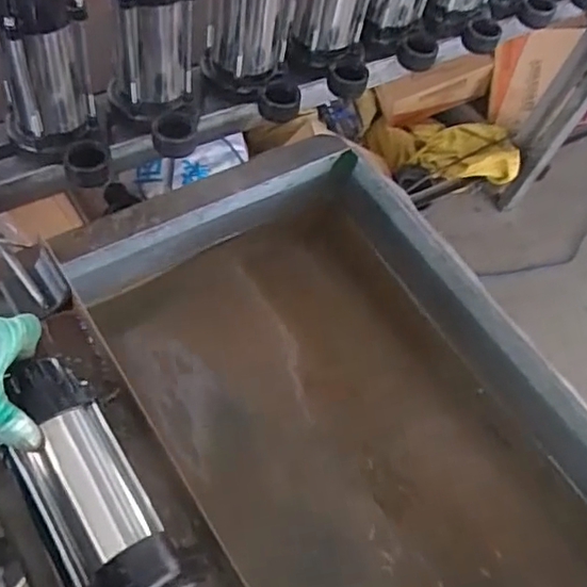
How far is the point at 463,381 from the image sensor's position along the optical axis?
846 mm

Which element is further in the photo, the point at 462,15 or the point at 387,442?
the point at 462,15

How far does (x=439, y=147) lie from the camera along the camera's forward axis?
5.687ft

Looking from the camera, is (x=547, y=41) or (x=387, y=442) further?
(x=547, y=41)

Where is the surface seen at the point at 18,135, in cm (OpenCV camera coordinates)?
(-33.1, -19.0, 74.7)

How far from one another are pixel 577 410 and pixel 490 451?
0.409 feet

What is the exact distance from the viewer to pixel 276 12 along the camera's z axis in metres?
0.799

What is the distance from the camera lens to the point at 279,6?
2.601ft

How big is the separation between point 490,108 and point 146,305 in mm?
1307

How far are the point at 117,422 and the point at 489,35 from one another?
79.9 cm

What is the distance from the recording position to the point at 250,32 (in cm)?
82.0

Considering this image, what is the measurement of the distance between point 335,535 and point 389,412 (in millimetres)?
171

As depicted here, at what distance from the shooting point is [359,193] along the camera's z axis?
89.4 cm

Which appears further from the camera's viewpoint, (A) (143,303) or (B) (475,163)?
(B) (475,163)

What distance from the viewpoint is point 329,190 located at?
35.20 inches

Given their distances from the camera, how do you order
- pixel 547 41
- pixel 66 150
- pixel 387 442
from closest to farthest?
pixel 66 150 → pixel 387 442 → pixel 547 41

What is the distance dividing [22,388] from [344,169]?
0.521 m

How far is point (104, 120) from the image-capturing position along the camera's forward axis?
0.810 m

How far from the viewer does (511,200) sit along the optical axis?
182.0cm

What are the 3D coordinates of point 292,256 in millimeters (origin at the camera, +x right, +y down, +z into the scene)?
(-3, -55, 944)

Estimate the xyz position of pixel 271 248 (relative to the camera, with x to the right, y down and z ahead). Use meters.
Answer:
(-0.034, -0.066, 0.947)

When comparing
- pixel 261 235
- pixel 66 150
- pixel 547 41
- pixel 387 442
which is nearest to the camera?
pixel 66 150

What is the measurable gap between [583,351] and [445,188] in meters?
0.567
